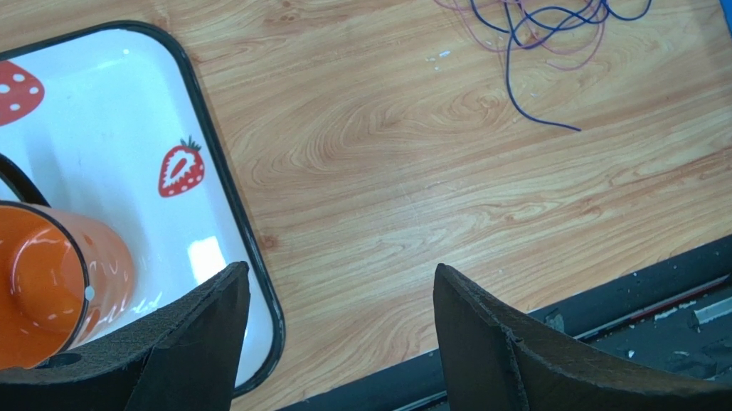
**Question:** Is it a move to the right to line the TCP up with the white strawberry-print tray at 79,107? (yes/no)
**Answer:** No

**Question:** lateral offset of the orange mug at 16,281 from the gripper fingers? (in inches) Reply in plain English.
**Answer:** Compared with the fingertips, the orange mug at 16,281 sits off to the side by 8.4 in left.

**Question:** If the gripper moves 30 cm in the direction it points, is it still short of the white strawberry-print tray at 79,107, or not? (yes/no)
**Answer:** No

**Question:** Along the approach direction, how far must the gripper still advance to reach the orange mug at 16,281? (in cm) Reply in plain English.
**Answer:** Along where the gripper points, the separation between its tips and the orange mug at 16,281 is 7.5 cm.

